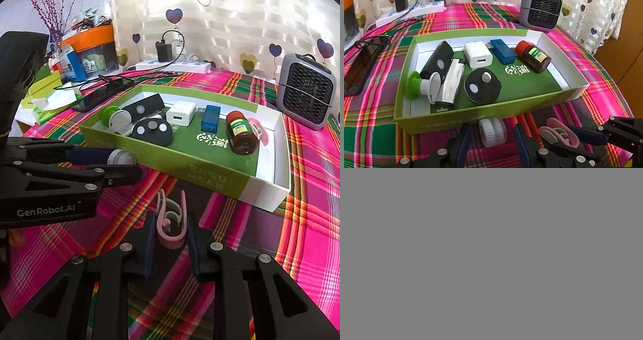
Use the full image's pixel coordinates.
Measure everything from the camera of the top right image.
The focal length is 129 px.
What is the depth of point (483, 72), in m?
0.14
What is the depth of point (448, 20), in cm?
28.1
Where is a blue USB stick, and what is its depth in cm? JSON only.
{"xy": [502, 53], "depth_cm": 18.7}
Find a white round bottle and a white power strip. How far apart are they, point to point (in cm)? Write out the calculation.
White round bottle: pixel (492, 132), depth ≈ 10.7 cm
White power strip: pixel (410, 12), depth ≈ 28.8 cm
Gap across the image ≈ 38.9 cm
Depth gap = 28.8 - 10.7 = 18.1 cm
Straight-line distance = √(gap across the image² + depth gap²) = √(38.9² + 18.1²) = 42.9 cm
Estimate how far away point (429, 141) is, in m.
0.11
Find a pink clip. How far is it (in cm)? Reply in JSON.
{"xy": [558, 134], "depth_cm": 11.6}
